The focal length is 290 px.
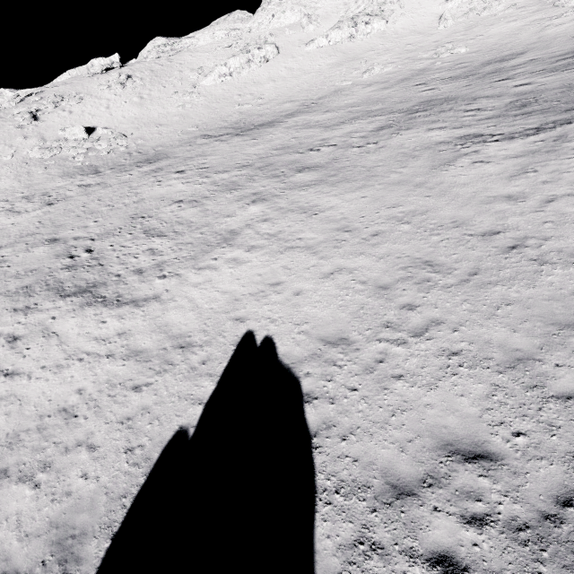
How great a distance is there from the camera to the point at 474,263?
9.30m

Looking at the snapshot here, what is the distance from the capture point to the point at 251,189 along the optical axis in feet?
59.3

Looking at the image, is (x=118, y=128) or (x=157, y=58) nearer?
(x=118, y=128)

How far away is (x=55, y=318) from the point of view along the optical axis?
517 inches

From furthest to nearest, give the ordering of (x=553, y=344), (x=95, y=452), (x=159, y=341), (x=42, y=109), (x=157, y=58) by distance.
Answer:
(x=157, y=58) > (x=42, y=109) > (x=159, y=341) > (x=95, y=452) > (x=553, y=344)

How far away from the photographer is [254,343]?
995 cm

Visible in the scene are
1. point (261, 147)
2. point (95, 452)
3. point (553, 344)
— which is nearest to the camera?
point (553, 344)

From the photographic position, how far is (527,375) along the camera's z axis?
6.53 meters

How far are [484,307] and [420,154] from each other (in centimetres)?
1085

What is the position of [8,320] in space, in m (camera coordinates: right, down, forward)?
(-13.17, 1.59, 13.57)

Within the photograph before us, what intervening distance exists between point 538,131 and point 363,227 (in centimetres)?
961

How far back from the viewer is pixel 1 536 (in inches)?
285

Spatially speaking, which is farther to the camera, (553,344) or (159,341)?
(159,341)

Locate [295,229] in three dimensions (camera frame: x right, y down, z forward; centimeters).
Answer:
(41, -282, 1398)

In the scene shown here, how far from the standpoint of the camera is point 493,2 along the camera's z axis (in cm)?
3531

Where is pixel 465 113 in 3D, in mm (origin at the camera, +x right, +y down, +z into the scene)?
(11001, -10724, 17734)

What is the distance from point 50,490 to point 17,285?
12415 millimetres

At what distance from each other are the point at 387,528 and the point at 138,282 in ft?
44.0

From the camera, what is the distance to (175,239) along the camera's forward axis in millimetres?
16016

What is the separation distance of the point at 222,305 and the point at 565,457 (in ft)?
34.1

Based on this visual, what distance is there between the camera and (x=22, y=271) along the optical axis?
16391 millimetres

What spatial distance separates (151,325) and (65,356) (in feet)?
11.2

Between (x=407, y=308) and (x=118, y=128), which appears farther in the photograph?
(x=118, y=128)
